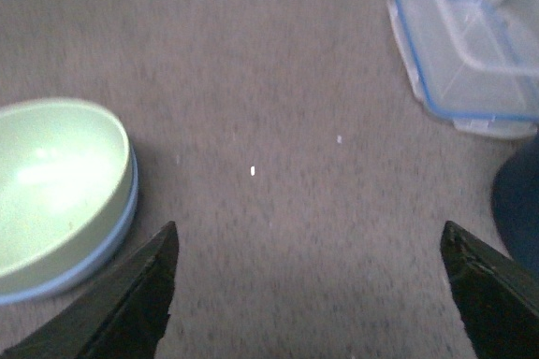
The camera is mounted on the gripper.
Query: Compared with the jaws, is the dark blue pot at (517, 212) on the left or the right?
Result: Right
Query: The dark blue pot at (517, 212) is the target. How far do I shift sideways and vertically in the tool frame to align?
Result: 6.9 in right / 4.4 in down
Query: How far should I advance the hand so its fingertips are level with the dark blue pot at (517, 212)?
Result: Approximately 5.6 in
